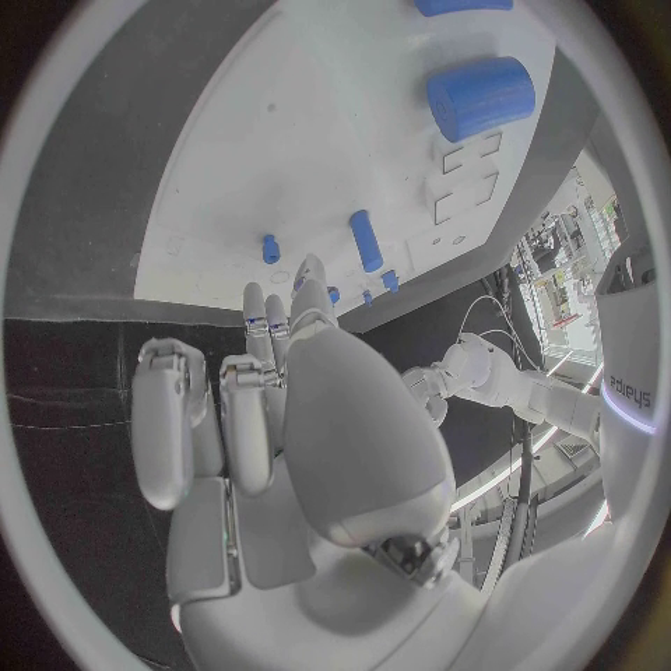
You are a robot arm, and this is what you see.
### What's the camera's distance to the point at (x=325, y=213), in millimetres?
Approximately 136 millimetres.

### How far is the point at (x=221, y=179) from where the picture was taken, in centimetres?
Approximately 8.3 centimetres.

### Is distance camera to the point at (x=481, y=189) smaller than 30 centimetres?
Yes.

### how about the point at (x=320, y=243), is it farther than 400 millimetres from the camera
No.

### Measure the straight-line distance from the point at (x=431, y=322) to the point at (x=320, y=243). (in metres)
Approximately 0.762 metres.

